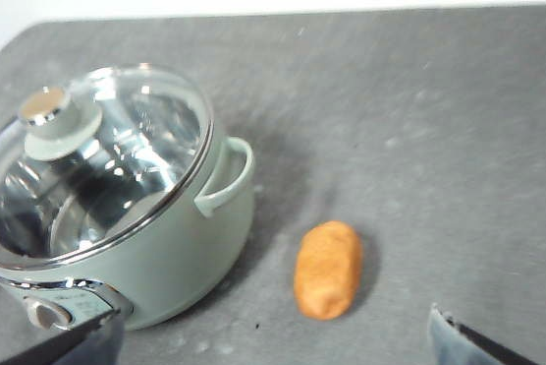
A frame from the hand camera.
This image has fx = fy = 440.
**Question:** is the orange potato on the left of the claw? Return JSON.
**Answer:** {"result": false}

**Question:** if the gripper shifts left, is it moving toward the lid? Return JSON.
**Answer:** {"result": true}

**Question:** Which way do we move the pot located at [111, 201] to line it up with the gripper, right or left in the photo? Return JSON.
**Answer:** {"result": "right"}

**Question:** Is the lid located up or down from the orange potato, as seen in the picture? Return JSON.
**Answer:** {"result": "up"}

